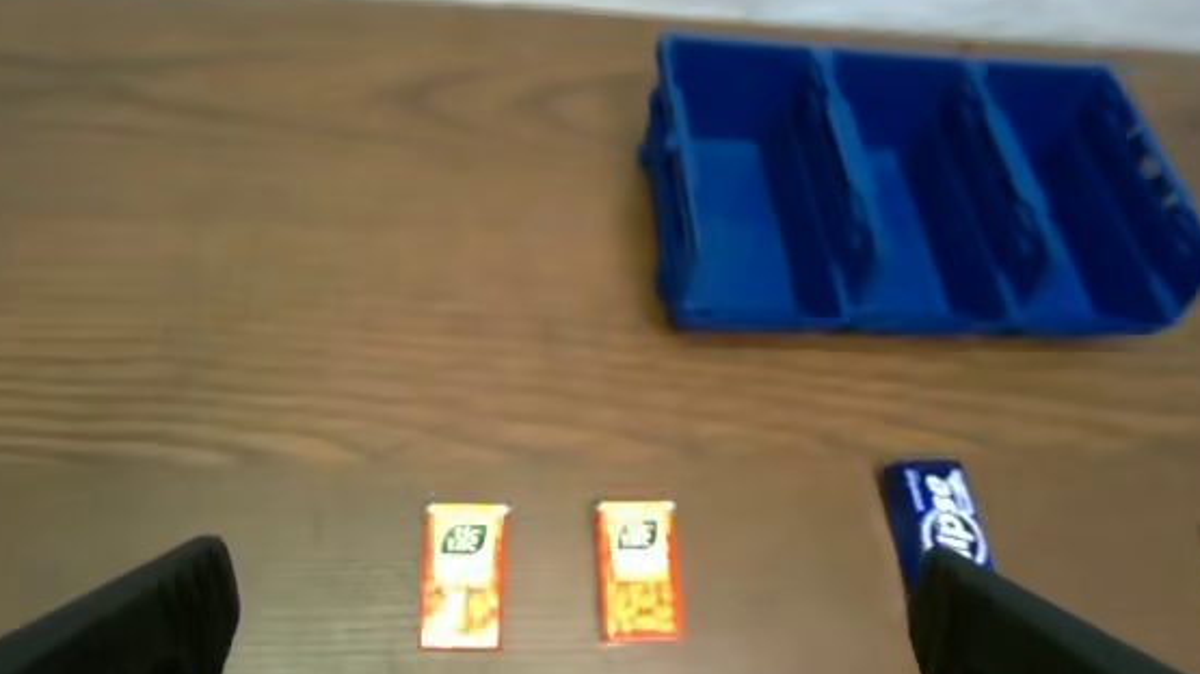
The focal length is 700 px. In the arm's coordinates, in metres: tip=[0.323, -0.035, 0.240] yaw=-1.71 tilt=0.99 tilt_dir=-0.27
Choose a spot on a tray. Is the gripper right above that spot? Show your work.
Tray: pixel (922, 292)
Where the gripper would land: (480, 672)
Error right in the image: about 0.253 m
Error up in the image: about 0.224 m
Image right, in the arm's axes = (cos(yaw), sin(yaw)) = (cos(-1.71), sin(-1.71)) = (-0.139, -0.990)
Image up, in the arm's axes = (-sin(yaw), cos(yaw)) = (0.990, -0.139)
Move = error right * image right + error up * image up = 0.253 * (-0.139, -0.990) + 0.224 * (0.990, -0.139) = (0.187, -0.282) m
New position = tip + move = (0.323, -0.035) + (0.187, -0.282) = (0.510, -0.317) m
Distance to move = sqrt(0.187^2 + (-0.282)^2) = 0.338 m
Lined up (within 0.02 m)? 0.338 >= 0.02, so no
